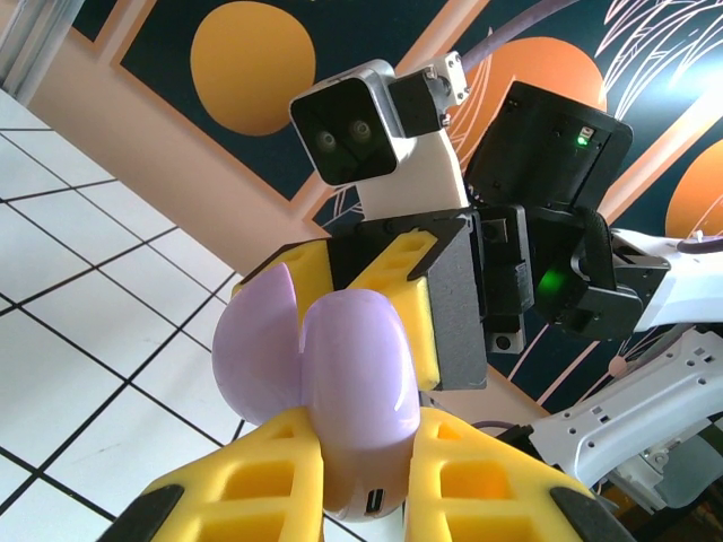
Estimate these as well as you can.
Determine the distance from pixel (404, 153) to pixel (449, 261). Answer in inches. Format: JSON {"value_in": 2.4}
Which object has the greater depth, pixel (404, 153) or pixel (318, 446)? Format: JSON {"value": "pixel (404, 153)"}
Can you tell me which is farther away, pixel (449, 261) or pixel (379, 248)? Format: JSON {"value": "pixel (379, 248)"}
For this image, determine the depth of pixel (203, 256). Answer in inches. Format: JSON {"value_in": 23.6}
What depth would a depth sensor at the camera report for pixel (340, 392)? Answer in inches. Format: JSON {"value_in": 3.0}
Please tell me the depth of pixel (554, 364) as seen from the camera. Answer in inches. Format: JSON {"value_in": 28.6}
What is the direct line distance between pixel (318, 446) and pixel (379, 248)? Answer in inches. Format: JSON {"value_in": 5.2}
